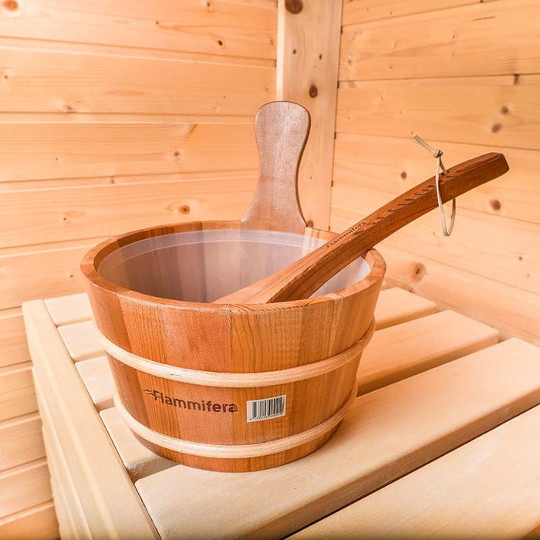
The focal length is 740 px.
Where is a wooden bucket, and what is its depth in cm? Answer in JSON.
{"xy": [229, 346], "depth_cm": 56.5}
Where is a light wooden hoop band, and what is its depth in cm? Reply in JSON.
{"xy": [235, 377], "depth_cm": 57.5}
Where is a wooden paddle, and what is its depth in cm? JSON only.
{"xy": [368, 234], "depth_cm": 67.9}
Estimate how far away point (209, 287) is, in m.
0.798
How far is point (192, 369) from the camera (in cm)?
57.9
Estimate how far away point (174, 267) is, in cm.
77.1
